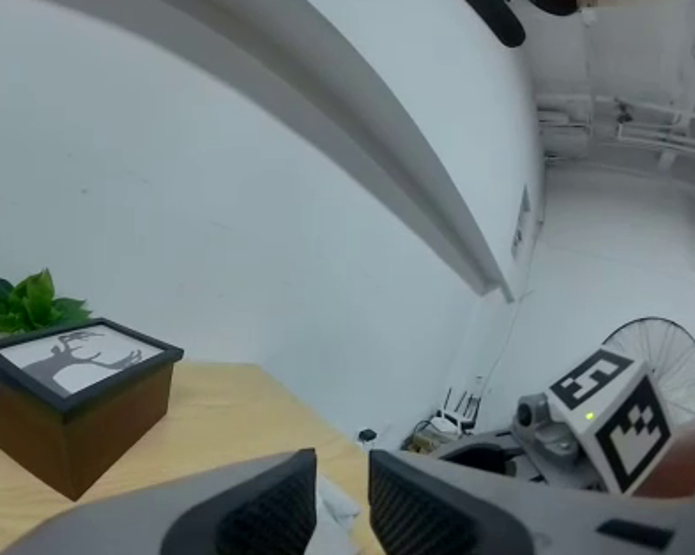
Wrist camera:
When point <398, 303> and point <524, 220> are compared by camera distance, the farther is point <524, 220>.
When point <414, 421> and point <299, 142> are compared by camera distance, the farther is point <414, 421>.
When point <191, 430> and point <129, 136> are compared by camera distance, the farther is point <129, 136>.
Point <434, 382> is at a depth of 1.655 m.
